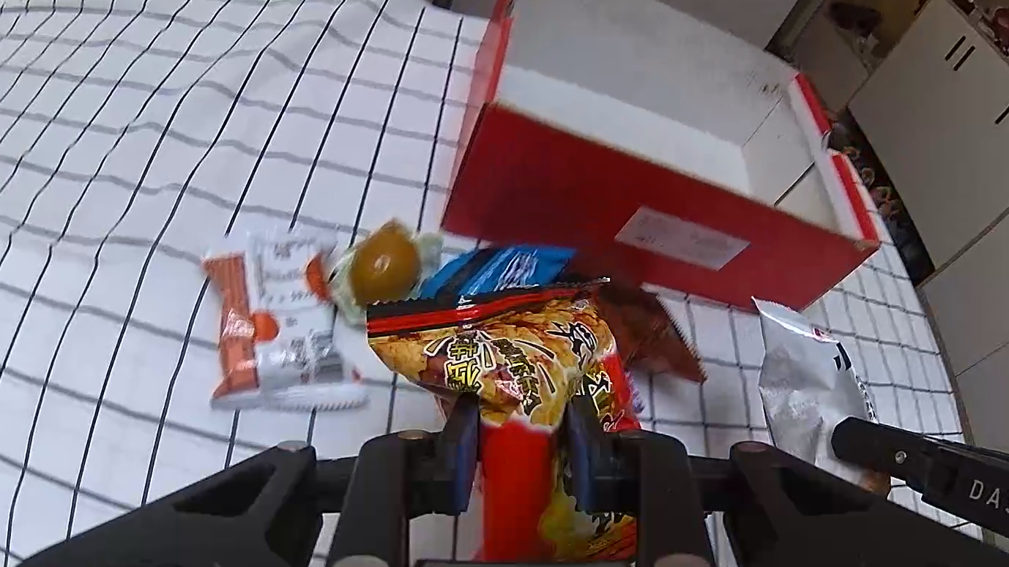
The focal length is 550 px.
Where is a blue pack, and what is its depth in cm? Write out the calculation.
Pixel: (507, 270)
Endpoints: (415, 289), (575, 253)
Size in the image = sqrt((575 - 415)**2 + (289 - 253)**2) = 164 px
True size ~ 8.9 cm
Distance = focal length * true size / size in the image = 550 * 8.9 / 164 = 29.8 cm
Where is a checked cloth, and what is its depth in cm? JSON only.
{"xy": [126, 98], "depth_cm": 31.1}
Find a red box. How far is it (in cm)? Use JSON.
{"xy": [646, 222], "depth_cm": 31.3}
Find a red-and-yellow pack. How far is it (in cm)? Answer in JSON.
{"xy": [521, 361], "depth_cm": 14.4}
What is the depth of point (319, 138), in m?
0.349
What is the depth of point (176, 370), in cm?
23.5
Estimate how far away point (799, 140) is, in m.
0.417
